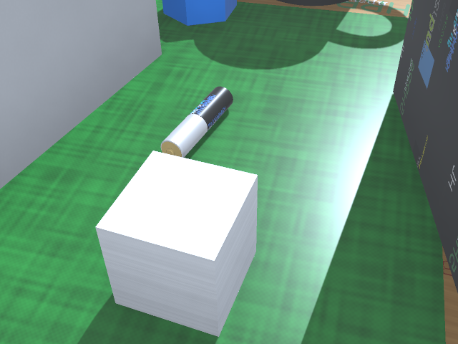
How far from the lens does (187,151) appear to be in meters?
0.217

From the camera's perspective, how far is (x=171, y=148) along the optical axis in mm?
215

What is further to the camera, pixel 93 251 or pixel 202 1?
pixel 202 1

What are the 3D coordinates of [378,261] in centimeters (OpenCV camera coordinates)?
(4.9, 2.9, 18.0)

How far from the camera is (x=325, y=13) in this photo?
0.318 m

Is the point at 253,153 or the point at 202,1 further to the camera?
the point at 202,1

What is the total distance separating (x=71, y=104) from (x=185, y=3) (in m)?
0.103

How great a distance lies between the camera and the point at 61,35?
0.215 m

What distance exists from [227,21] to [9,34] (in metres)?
0.148

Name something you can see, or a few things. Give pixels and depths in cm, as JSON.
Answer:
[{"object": "block", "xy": [181, 240], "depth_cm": 14.2}]

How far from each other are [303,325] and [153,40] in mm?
170

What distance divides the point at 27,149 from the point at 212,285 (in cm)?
11.2

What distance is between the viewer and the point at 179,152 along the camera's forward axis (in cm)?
21.4

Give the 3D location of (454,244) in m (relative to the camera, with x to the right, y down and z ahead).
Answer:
(0.071, 0.023, 0.172)

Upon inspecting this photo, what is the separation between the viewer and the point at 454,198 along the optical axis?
172 millimetres

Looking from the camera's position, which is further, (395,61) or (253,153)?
(395,61)

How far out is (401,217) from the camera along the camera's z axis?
19.4cm

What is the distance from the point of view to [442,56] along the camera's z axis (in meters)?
0.186
